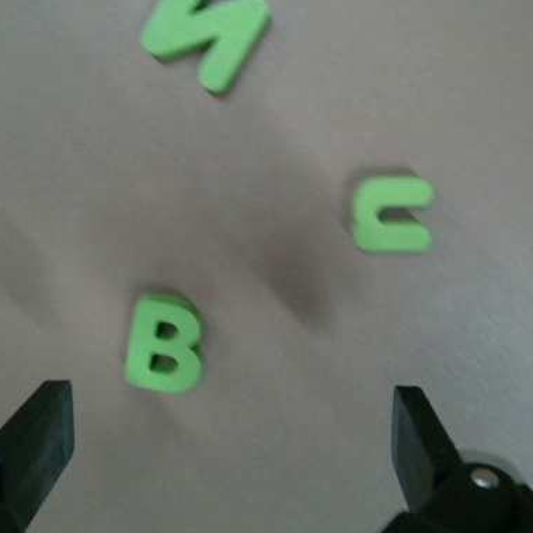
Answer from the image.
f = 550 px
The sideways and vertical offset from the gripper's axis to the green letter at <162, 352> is 2.6 cm left and 1.0 cm up.
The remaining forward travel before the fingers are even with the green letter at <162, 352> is 2.1 cm.
